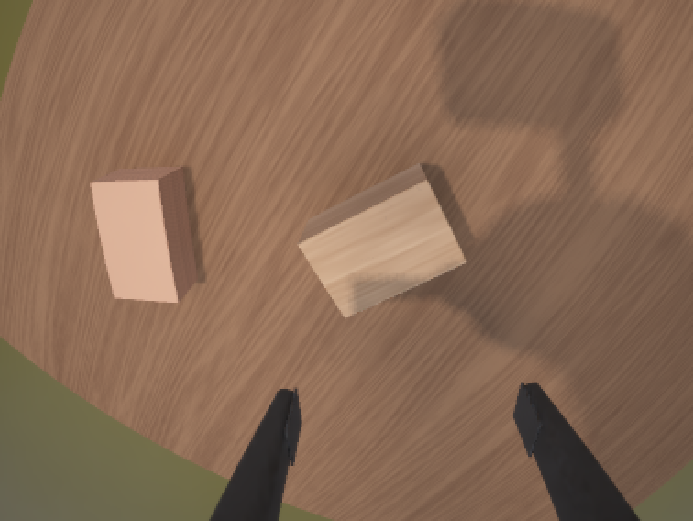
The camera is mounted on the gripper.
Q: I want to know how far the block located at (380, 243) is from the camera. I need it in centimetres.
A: 16.8 cm
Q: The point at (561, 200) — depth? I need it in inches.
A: 7.4 in
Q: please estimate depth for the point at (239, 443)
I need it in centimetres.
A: 27.2 cm
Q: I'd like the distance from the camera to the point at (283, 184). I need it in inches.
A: 7.6 in
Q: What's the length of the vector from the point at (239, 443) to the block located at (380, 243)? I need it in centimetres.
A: 19.3 cm
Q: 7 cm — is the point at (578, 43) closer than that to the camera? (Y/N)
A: N
